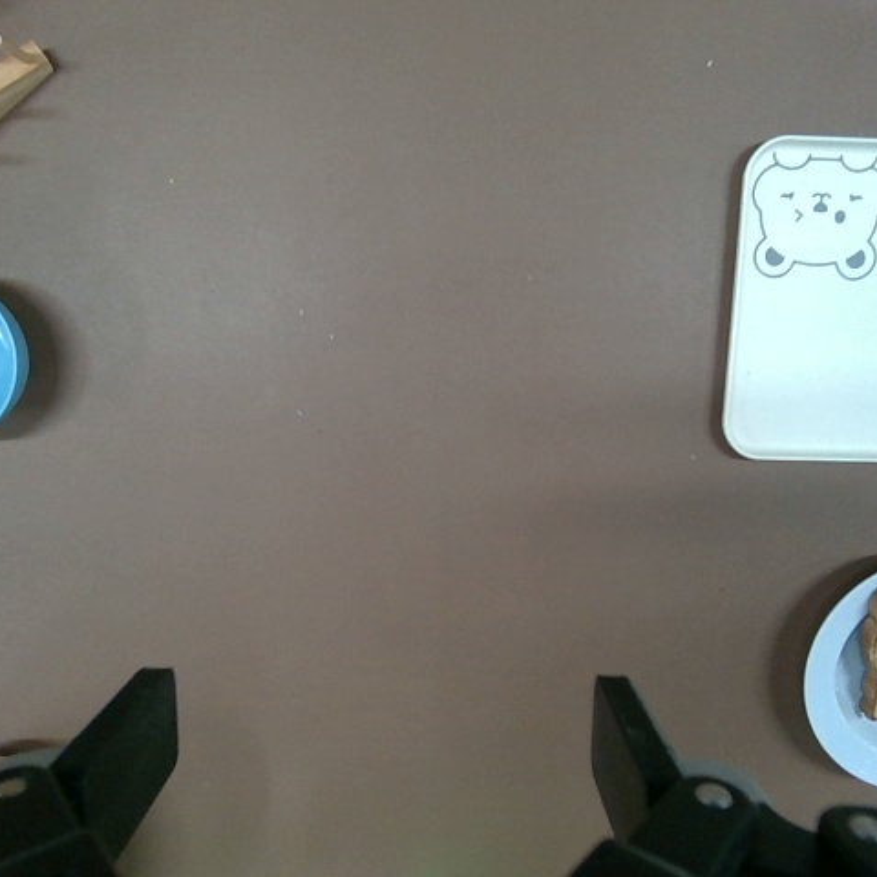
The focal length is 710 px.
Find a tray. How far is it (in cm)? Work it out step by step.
Location: (870, 315)
Endpoints: (866, 459), (873, 139)
Span in the image = sqrt((873 - 866)^2 + (459 - 139)^2) = 320 px
Actual span ≈ 26.7 cm
Depth = focal length * actual span / span in the image = 710 * 26.7 / 320 = 59.2 cm
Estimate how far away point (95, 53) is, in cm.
56.7
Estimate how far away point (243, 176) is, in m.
0.582
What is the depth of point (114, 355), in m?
0.603
